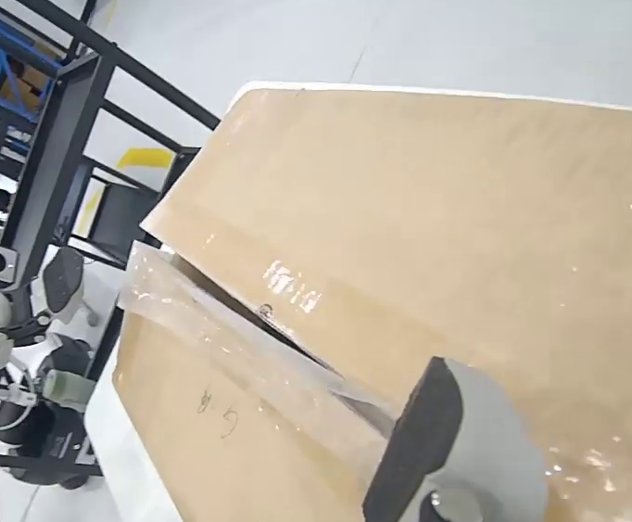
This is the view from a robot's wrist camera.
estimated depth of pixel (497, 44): 120 cm
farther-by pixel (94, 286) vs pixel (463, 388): 179 cm
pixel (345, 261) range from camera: 19 cm
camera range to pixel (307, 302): 19 cm
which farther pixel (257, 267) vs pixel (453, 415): pixel (257, 267)
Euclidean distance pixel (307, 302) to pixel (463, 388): 10 cm
